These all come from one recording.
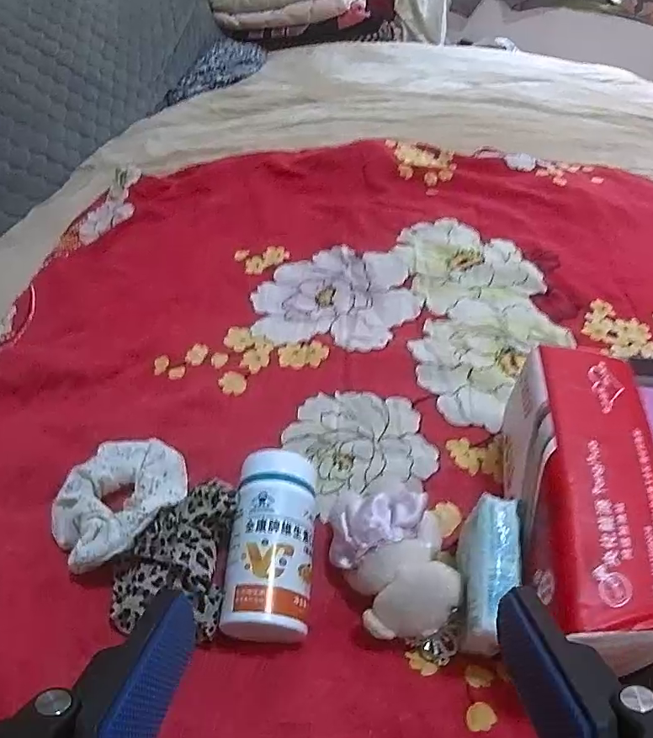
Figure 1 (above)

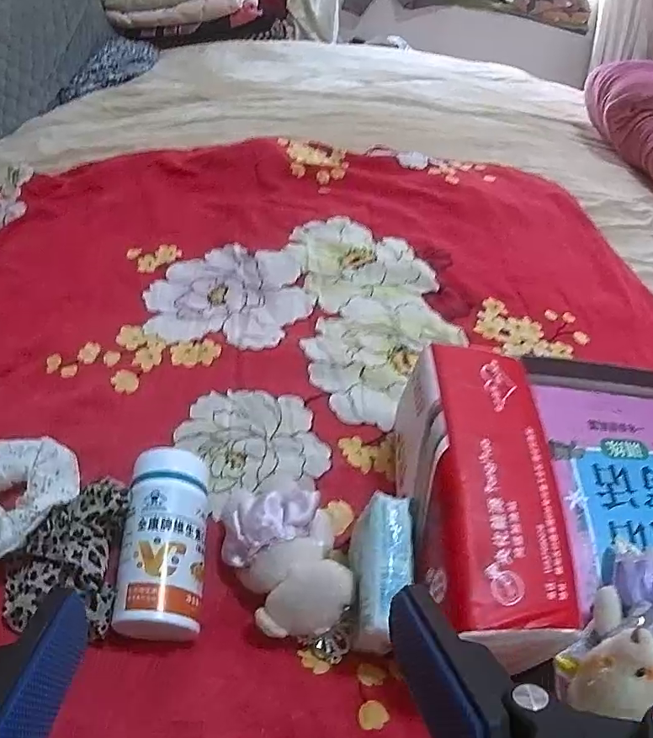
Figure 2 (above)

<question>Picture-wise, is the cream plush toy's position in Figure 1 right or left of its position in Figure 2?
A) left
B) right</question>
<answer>B</answer>
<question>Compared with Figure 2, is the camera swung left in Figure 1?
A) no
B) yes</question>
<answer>B</answer>
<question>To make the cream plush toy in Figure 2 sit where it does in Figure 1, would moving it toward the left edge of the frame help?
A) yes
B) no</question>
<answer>B</answer>
